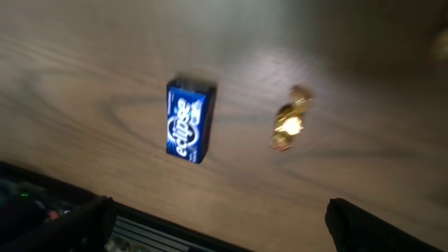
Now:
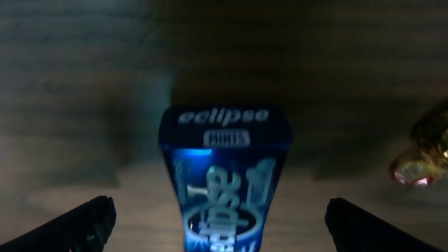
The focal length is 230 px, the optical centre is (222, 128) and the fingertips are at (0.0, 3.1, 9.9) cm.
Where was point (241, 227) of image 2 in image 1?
[189, 136]
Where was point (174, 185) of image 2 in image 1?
[167, 104]
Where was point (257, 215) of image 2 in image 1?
[195, 130]
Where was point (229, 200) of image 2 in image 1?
[185, 117]
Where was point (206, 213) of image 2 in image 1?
[176, 122]
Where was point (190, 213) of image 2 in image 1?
[170, 119]
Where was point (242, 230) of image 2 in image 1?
[190, 139]
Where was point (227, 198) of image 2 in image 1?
[184, 116]
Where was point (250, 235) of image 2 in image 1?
[193, 144]
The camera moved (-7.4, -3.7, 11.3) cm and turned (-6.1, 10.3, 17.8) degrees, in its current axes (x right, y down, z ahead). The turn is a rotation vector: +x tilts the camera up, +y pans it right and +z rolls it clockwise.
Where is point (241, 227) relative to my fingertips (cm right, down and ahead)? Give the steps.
Same point in image 1: (189, 136)
Lens distortion: small
Corrected for the turn = (189, 136) rotated by (6.1, -10.3, -17.8) degrees = (146, 128)
Parallax in y = 128 - 227 = -99 px
Pixels from centre = 128 - 128 = 0 px
Depth = (focal length * move down - pixels from centre * move ahead) / parallax = (230 * (-3.7) - 0 * 11.3) / (-99) = (-851 - 0) / (-99) = -851 / (-99) = 8.6 cm
Right of the camera = (x - centre x) * depth / focal length = (241 - 222) * 8.6 / 230 = 0.7 cm
Down from the camera = (y - centre y) * depth / focal length = (227 - 128) * 8.6 / 230 = 3.7 cm
From the fingertips = (right, down, depth) - fingertips = (0.7, 3.7, 8.6) - (0.0, 3.1, 9.9) = (0.7, 0.6, -1.3) cm
Would the fingertips close on that exact spot? yes
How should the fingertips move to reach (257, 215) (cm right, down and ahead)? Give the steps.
Same point in image 1: (195, 130)
Lens distortion: small
Corrected for the turn = (195, 130) rotated by (6.1, -10.3, -17.8) degrees = (150, 120)
Parallax in x = 150 - 257 = -107 px
Pixels from centre = 150 - 222 = -72 px
Depth = (focal length * move right - pixels from centre * move ahead) / parallax = (230 * (-7.4) - (-72) * 11.3) / (-107) = (-1702 - (-813.6)) / (-107) = -888.4 / (-107) = 8.3 cm
Right of the camera = (x - centre x) * depth / focal length = (257 - 222) * 8.3 / 230 = 1.3 cm
Down from the camera = (y - centre y) * depth / focal length = (215 - 128) * 8.3 / 230 = 3.1 cm
From the fingertips = (right, down, depth) - fingertips = (1.3, 3.1, 8.3) - (0.0, 3.1, 9.9) = (1.3, 0.0, -1.6) cm
Would the fingertips close on that exact spot? yes
